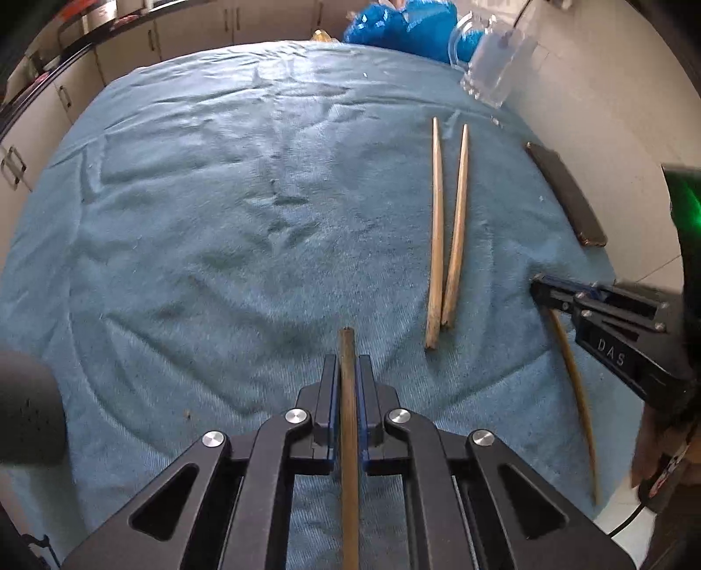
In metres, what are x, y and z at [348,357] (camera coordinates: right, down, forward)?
(0.000, 0.030, 0.126)

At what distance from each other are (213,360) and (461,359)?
0.135m

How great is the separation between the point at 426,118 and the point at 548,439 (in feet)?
1.027

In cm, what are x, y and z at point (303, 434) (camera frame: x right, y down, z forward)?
(-1.3, 4.3, 7.3)

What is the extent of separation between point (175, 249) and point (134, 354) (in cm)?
6.6

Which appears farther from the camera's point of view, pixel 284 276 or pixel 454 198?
pixel 454 198

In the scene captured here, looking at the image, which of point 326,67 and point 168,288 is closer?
point 168,288

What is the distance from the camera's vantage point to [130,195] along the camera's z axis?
0.141 metres

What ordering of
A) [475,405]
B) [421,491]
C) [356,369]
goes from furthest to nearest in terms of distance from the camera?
[475,405] > [356,369] > [421,491]

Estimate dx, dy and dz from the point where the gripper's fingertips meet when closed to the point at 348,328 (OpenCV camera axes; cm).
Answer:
(0.1, -1.7, 0.7)

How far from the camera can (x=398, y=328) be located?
144mm

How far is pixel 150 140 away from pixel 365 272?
0.740ft

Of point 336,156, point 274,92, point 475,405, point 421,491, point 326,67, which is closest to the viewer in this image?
point 421,491

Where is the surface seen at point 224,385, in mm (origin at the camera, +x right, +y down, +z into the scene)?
(-60, 45, 116)

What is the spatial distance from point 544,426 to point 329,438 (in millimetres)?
165

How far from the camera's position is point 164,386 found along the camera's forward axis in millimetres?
108

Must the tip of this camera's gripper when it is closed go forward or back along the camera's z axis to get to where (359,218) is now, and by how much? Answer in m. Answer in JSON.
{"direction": "forward", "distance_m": 0.035}

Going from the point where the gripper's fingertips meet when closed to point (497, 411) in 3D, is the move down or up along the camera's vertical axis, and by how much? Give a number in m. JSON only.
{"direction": "down", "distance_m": 0.038}

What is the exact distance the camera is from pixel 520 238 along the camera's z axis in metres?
0.193

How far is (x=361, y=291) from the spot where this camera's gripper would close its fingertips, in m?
0.040

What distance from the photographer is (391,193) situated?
179 millimetres

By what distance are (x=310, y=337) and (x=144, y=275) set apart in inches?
4.20

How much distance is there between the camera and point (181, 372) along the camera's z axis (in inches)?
4.45

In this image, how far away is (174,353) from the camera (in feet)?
0.379

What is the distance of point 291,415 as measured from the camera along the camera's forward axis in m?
0.077

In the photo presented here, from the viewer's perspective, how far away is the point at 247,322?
13.0cm
